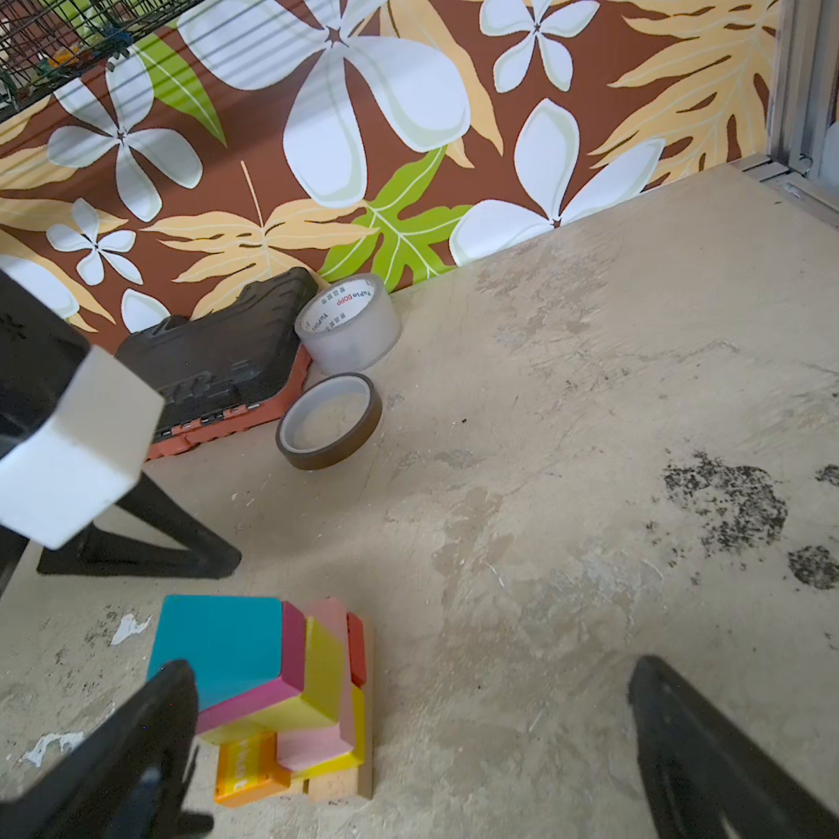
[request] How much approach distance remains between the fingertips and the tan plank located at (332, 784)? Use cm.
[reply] 5.4 centimeters
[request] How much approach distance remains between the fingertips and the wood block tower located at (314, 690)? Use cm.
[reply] 5.8 centimeters
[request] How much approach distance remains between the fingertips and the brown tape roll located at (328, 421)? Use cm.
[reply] 30.2 centimeters
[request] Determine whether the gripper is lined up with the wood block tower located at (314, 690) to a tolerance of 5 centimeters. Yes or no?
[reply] no
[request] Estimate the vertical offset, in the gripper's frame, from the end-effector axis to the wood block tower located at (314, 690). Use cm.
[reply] 8.4 centimeters down
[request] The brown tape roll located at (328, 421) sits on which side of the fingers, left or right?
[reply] left
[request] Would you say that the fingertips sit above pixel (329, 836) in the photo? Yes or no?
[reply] yes
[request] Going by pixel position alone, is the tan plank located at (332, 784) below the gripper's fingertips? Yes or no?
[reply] yes
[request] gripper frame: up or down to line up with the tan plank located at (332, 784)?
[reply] down
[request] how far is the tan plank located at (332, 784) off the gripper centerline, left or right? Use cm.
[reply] 3.2 centimeters left
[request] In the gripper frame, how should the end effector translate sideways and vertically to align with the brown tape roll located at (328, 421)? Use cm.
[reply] 6.5 centimeters left; 10.0 centimeters down
